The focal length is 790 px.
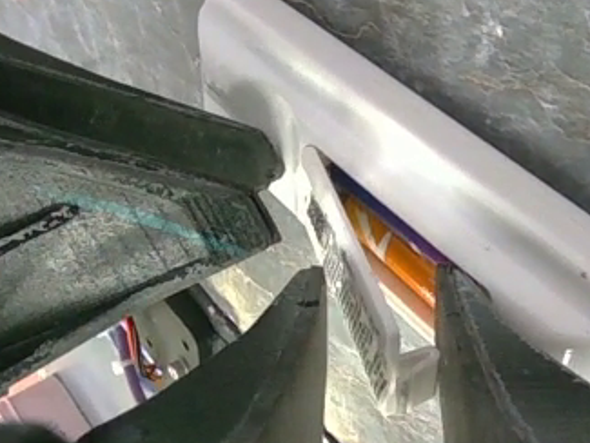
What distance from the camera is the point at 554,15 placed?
126 mm

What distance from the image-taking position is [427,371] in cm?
15.2

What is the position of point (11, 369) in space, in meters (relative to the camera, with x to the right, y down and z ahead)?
(-0.054, 0.028, 0.160)

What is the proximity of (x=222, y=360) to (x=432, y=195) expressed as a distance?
62mm

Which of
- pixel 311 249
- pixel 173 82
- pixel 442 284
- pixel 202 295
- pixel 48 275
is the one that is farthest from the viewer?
pixel 202 295

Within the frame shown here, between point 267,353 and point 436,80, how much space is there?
3.14 inches

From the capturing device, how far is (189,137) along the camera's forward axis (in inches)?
6.72

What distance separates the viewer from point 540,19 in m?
0.129

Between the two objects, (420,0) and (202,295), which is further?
(202,295)

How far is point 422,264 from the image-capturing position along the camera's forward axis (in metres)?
0.153

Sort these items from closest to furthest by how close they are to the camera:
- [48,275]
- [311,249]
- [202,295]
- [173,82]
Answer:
[48,275] → [311,249] → [173,82] → [202,295]

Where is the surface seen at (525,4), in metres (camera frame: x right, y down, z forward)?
(0.040, -0.037, 0.130)

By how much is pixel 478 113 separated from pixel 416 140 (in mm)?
14

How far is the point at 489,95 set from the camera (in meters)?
0.147

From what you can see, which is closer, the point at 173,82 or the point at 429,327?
the point at 429,327

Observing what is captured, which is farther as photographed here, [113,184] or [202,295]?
[202,295]

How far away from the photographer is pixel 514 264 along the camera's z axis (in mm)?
134

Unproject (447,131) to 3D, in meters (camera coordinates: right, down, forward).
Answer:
(0.030, -0.017, 0.150)

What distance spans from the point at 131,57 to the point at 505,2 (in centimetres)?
18.9

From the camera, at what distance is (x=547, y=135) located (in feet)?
0.454

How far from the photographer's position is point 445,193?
14.4cm

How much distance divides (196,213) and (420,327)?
0.051m

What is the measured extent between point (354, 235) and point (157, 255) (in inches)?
1.52
